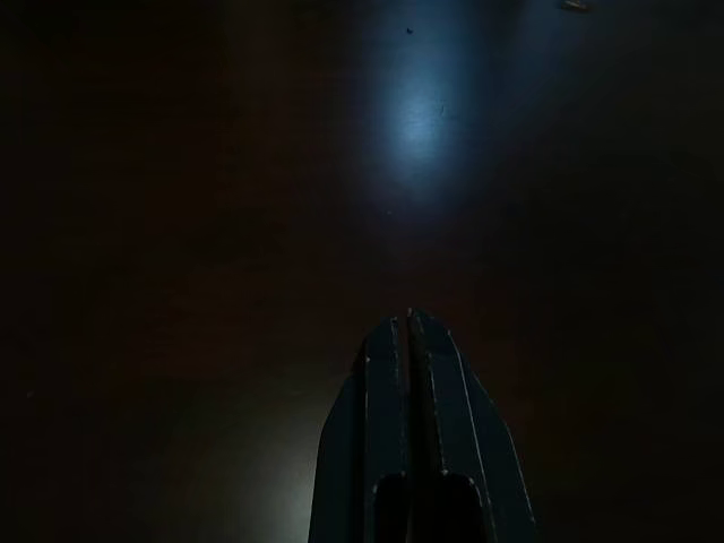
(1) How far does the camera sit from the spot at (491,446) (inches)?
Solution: 3 inches
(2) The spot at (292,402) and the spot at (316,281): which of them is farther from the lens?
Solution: The spot at (316,281)
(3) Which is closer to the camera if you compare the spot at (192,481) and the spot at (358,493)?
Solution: The spot at (358,493)
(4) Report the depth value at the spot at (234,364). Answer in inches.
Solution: 6 inches
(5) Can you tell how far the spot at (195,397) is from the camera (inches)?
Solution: 6 inches
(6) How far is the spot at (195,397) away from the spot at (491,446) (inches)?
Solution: 4 inches
